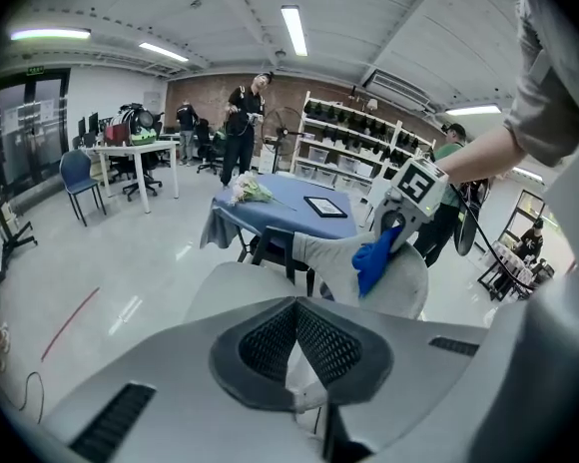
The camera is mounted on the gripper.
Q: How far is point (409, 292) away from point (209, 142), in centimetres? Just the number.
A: 386.9
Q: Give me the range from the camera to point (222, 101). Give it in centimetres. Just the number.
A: 302.4
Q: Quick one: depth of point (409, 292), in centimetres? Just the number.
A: 23.1
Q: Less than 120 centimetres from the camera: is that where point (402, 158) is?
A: No.
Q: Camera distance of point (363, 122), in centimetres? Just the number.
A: 246.6
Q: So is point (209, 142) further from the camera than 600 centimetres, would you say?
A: No.
